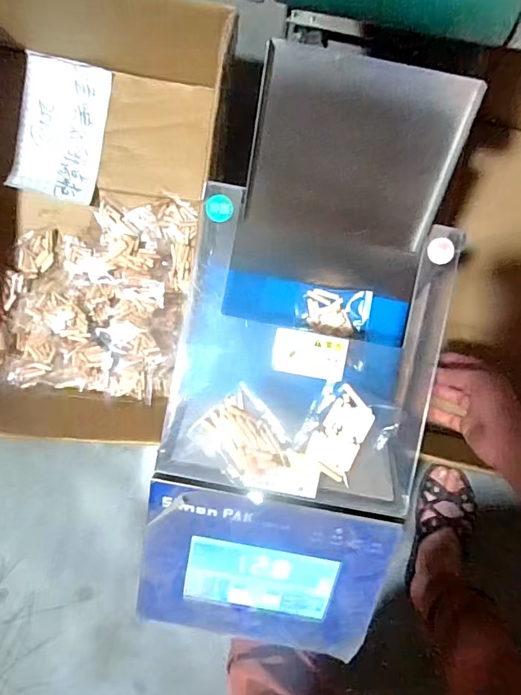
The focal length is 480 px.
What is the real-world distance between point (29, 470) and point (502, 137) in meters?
0.993

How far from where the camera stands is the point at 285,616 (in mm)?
520

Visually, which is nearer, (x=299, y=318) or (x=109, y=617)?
(x=299, y=318)

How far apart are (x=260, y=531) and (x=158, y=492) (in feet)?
0.365

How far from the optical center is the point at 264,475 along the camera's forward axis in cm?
46.9

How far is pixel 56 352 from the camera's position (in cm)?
78.0

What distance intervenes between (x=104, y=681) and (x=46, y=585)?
0.205 m

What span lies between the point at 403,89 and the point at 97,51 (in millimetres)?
530

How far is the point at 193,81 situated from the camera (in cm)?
74.1

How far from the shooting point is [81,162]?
30.31 inches

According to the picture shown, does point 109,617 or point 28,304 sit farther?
point 109,617

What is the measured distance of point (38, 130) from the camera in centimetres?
74.7

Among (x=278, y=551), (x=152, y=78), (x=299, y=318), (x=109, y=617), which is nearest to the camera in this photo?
(x=278, y=551)

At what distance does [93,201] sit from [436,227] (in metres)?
0.559

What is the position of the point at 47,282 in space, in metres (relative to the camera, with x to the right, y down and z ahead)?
(-0.350, -0.107, 0.788)

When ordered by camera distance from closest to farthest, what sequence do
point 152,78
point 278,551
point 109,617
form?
point 278,551 < point 152,78 < point 109,617

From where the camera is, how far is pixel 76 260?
78.0 centimetres

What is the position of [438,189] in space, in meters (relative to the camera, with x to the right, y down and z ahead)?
(0.156, -0.139, 0.422)

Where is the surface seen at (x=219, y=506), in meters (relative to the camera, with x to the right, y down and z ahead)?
(-0.041, 0.158, 0.475)

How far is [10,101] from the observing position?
0.768 m

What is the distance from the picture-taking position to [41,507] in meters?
0.862

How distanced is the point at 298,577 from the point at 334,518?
0.081 meters
